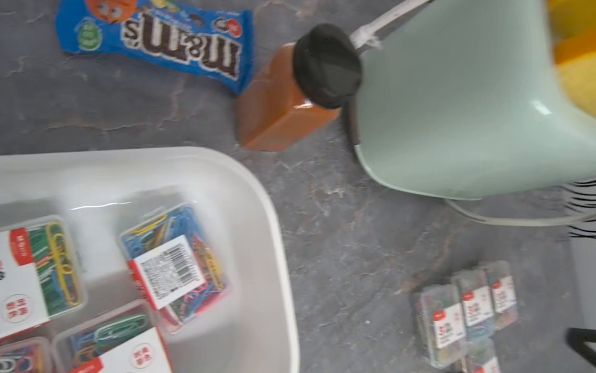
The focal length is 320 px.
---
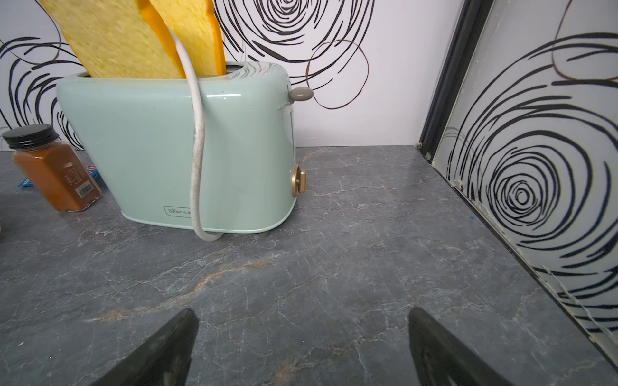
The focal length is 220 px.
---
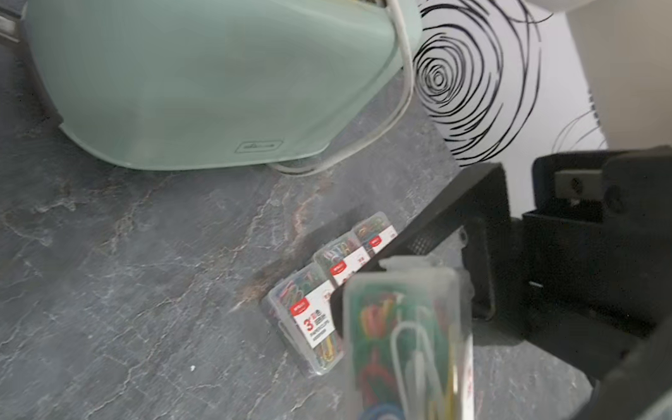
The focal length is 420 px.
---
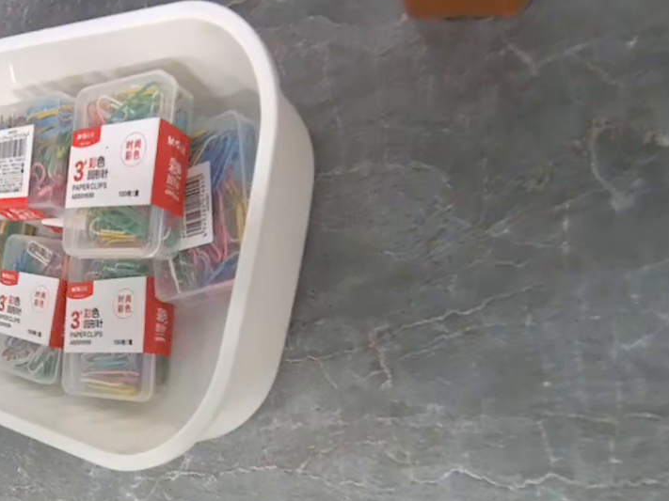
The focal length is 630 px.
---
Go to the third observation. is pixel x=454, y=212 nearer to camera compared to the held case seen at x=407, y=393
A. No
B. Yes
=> A.
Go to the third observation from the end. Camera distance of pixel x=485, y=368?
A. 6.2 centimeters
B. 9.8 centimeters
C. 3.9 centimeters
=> A.
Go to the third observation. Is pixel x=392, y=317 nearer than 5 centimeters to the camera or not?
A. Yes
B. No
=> B.
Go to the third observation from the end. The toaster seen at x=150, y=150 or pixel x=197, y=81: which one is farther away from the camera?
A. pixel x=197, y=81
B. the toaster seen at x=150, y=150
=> B.
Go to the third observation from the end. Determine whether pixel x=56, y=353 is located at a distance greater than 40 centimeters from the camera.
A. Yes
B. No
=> B.
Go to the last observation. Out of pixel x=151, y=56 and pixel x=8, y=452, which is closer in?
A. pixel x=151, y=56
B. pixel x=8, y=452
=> A.
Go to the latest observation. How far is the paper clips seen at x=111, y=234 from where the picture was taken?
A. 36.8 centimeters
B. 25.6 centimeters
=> B.
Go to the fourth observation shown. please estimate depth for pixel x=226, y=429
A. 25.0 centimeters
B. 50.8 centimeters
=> A.
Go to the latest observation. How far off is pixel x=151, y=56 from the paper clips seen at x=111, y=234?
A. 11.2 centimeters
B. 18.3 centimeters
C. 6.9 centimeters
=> C.
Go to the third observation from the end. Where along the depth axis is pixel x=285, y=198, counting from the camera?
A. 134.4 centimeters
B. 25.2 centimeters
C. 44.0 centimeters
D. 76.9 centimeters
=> B.
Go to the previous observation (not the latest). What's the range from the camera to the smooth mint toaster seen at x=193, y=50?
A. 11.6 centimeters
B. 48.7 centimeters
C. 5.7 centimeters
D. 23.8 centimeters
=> D.
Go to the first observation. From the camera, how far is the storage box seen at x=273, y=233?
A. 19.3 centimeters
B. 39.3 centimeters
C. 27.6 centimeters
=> A.
